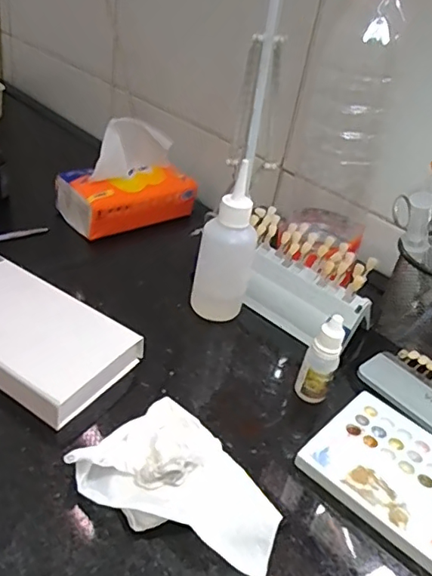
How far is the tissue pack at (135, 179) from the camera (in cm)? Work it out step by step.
Opposite edges: (55, 185), (197, 185)
Actual span ≈ 19.8 cm
Span in the image = 197 - 55 = 142 px
Focal length ≈ 530 px
Depth = focal length * actual span / span in the image = 530 * 19.8 / 142 = 73.9 cm
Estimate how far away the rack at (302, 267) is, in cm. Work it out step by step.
Opposite edges: (307, 223), (307, 345)
Actual span ≈ 11.2 cm
Span in the image = 345 - 223 = 122 px
Depth = focal length * actual span / span in the image = 530 * 11.2 / 122 = 48.7 cm
